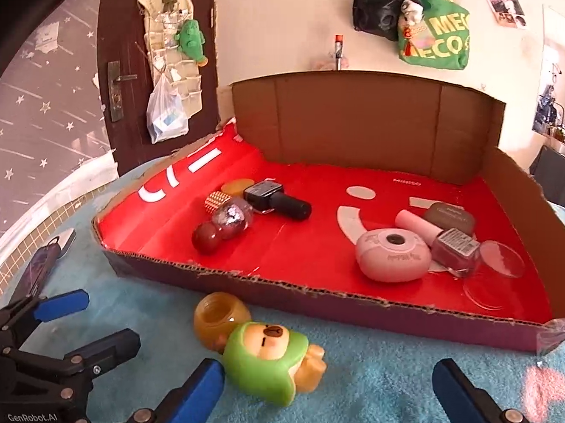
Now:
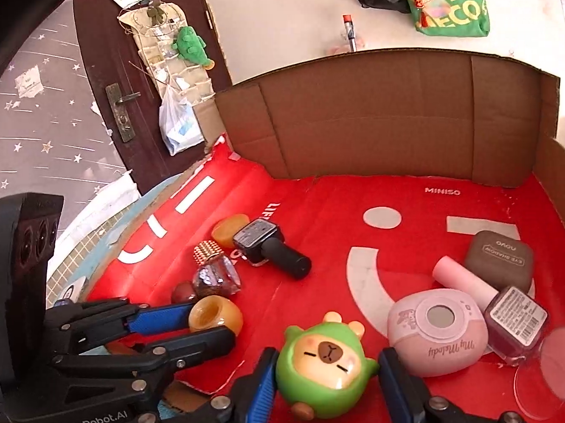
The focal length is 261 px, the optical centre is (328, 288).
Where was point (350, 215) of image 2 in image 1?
[336, 188]
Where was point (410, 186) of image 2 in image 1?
[381, 176]
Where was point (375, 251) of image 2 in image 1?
[357, 209]
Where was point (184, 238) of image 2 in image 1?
[192, 191]
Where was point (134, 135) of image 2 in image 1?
[122, 116]
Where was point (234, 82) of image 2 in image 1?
[220, 83]
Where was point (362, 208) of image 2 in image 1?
[345, 185]
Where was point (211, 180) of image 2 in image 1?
[218, 152]
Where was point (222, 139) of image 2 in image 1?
[234, 120]
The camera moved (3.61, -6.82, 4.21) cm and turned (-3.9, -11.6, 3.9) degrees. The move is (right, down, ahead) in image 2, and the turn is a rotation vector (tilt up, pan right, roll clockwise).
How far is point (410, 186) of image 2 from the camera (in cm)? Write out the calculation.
Match in image 1: (381, 176)
Lens distortion: too large to triangulate
Depth: about 23.5 cm
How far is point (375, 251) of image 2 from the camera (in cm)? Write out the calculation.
Match in image 1: (357, 209)
Lens distortion: small
Corrected for the turn = (357, 209) rotated by (3.9, 11.6, -3.9) degrees = (407, 181)
Parallax in y = 181 - 251 = -70 px
Pixels from centre = 181 - 288 = -107 px
Depth = (focal length * move down - pixels from centre * move ahead) / parallax = (261 * (-6.82) - (-107) * 4.21) / (-70) = (-1780.02 - (-450.47)) / (-70) = -1329.55 / (-70) = 19.0 cm
